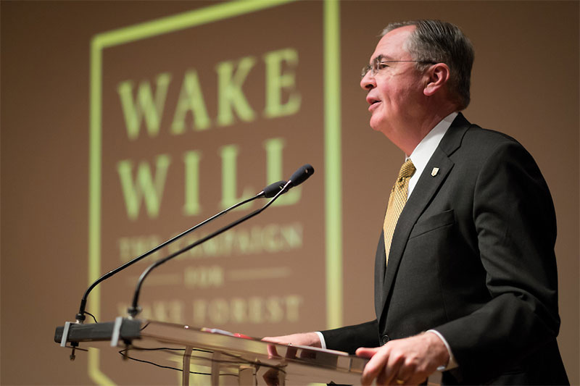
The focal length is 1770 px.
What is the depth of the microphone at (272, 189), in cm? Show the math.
Opposite edges: (263, 196), (285, 181)
True span parallel to the image plane ≈ 5.4 cm
Apparent span = √((285 − 263)² + (196 − 181)²) = 27 px
Depth = focal length × true span ÷ apparent span = 1770 × 5.4 ÷ 27 = 354.0 cm
